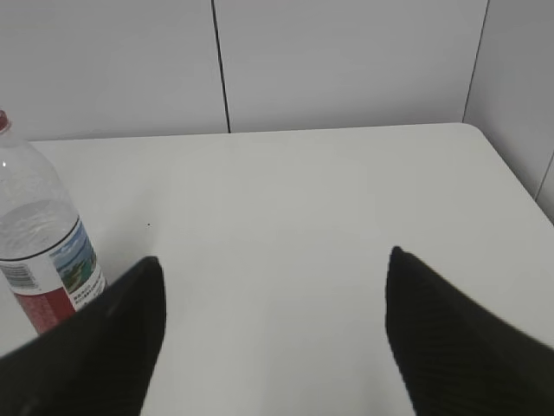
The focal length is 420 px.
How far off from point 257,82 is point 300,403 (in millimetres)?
476

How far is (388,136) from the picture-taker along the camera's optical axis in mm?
644

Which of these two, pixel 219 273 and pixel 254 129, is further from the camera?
pixel 254 129

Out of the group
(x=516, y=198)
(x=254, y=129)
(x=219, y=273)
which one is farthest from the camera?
(x=254, y=129)

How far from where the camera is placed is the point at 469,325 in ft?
0.266

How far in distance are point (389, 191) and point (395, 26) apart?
25.7 centimetres

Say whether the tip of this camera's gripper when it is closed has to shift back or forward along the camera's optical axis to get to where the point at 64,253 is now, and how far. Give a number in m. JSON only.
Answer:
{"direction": "forward", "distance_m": 0.185}

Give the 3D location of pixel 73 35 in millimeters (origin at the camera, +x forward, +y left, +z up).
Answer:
(614, 295, 225)

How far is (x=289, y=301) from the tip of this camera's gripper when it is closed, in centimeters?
29.3

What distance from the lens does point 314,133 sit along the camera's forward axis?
66.6 centimetres

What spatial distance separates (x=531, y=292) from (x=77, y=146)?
0.636 metres

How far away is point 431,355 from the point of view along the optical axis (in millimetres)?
91

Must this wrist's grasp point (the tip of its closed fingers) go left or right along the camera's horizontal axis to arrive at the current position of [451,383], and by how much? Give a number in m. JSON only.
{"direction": "right", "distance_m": 0.034}

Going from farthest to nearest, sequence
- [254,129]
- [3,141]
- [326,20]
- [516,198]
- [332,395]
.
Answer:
1. [254,129]
2. [326,20]
3. [516,198]
4. [332,395]
5. [3,141]

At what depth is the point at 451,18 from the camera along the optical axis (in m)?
0.620

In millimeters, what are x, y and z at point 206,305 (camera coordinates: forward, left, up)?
(405, 69, -108)

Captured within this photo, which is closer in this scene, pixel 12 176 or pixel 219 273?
pixel 12 176

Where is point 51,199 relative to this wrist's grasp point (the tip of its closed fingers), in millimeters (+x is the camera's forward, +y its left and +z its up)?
(179, 158, 20)

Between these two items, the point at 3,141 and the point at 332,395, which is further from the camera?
the point at 332,395

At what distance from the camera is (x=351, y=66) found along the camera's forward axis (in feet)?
2.148

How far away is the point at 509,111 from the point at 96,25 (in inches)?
23.14

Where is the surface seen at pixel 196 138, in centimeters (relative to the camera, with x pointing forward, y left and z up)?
(67.0, 13.0, 8.5)

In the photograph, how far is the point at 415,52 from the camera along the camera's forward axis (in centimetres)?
64.7

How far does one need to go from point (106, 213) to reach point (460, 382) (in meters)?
0.514

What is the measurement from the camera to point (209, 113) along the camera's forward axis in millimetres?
689

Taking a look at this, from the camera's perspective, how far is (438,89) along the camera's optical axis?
2.247ft

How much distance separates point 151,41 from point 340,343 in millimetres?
493
